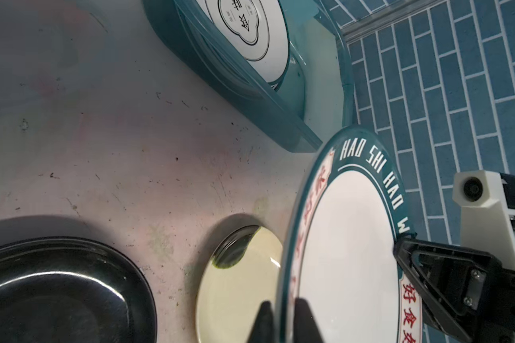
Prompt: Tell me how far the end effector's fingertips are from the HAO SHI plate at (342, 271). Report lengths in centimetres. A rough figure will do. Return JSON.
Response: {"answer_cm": 7}

